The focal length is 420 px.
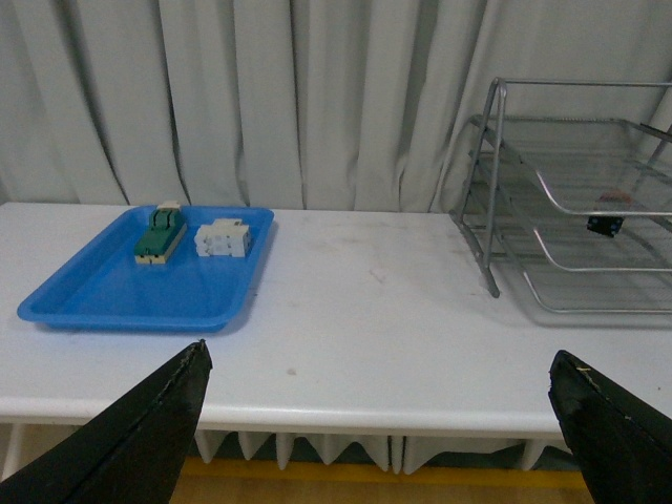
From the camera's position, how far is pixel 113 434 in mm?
68

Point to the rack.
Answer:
(573, 201)

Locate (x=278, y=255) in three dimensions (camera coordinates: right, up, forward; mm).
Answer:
(-90, 4, 665)

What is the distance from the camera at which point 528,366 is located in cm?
46.4

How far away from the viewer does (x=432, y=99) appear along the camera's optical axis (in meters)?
0.665

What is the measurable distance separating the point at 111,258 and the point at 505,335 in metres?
0.577

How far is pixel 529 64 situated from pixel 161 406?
2.346ft

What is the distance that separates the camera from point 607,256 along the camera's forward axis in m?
0.680

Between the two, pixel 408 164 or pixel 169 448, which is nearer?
pixel 169 448

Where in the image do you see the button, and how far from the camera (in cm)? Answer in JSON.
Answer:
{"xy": [605, 225], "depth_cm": 53.3}

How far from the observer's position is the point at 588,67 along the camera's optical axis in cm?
63.1

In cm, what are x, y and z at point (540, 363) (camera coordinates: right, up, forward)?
(23.0, -11.9, 46.9)

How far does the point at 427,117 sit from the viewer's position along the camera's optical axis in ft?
2.241

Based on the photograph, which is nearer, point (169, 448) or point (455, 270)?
point (169, 448)

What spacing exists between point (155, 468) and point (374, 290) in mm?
516

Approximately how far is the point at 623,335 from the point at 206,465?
0.950 meters

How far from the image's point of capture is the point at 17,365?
453 millimetres

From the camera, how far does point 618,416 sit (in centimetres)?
7.7

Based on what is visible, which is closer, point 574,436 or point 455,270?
point 574,436
